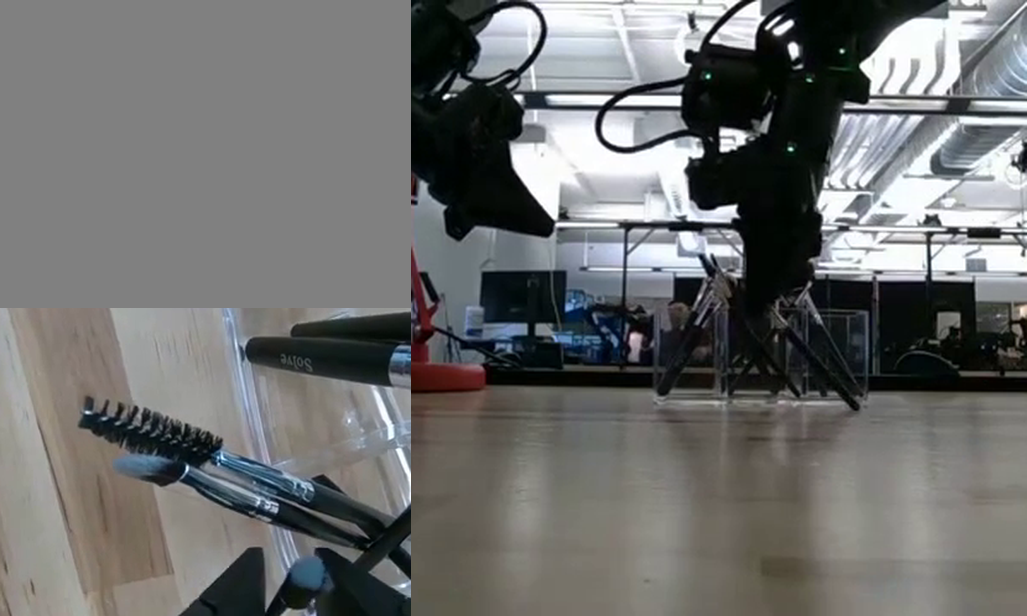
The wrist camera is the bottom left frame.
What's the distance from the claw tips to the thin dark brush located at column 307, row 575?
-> 0.015 m
